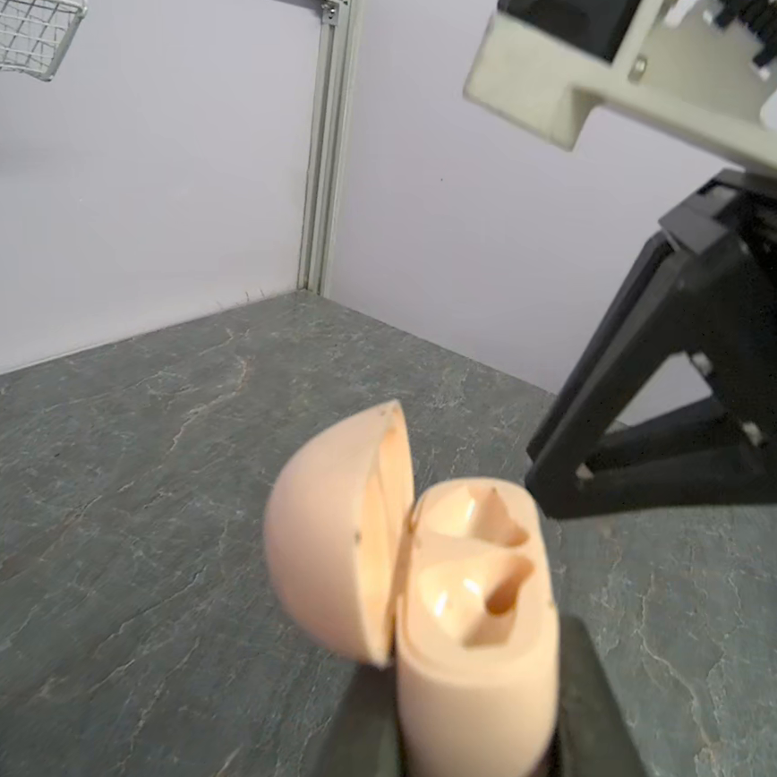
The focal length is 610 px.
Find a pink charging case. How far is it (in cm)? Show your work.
Location: (419, 585)
Opposite edges: (360, 662), (540, 529)
Size in pixels = √((540 - 360)² + (662 - 529)²) = 224 px
True size ≈ 2.7 cm
Depth = focal length × true size / size in pixels = 610 × 2.7 / 224 = 7.4 cm
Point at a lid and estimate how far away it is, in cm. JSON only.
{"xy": [341, 496], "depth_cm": 7.5}
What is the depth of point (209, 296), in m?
0.77
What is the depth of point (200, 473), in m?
0.48
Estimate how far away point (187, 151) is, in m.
0.69
